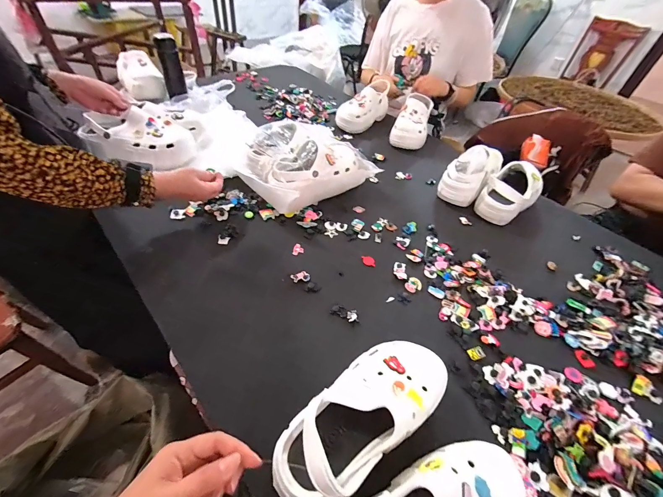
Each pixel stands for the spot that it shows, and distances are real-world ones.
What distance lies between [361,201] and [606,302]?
557mm

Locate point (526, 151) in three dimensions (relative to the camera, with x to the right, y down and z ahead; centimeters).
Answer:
(91.3, -45.5, 139.0)

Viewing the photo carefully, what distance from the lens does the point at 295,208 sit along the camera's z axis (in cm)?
68.7

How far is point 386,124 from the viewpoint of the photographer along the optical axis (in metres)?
1.091

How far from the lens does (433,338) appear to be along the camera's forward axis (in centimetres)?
50.3

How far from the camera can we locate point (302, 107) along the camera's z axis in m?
1.069

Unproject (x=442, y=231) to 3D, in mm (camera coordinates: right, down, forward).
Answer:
(264, -40, 706)

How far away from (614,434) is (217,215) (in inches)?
30.32

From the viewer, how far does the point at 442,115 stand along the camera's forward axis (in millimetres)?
1303

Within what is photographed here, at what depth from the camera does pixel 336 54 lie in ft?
6.696

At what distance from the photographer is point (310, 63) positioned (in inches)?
75.84

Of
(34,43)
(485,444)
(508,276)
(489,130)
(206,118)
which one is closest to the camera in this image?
(485,444)

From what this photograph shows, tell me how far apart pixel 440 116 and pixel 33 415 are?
190.4cm

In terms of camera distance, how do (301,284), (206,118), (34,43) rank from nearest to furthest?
(301,284) → (206,118) → (34,43)

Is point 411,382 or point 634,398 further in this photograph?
point 634,398

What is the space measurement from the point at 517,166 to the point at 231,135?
2.598 feet

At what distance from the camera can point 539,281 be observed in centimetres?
63.3

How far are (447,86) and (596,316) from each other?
3.001ft

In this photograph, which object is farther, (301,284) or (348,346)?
(301,284)

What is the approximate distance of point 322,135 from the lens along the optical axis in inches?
29.40

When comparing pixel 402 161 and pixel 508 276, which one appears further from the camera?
pixel 402 161

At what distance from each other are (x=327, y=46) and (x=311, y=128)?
1.761 metres

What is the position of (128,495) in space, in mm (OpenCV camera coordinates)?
(-157, 192, 230)
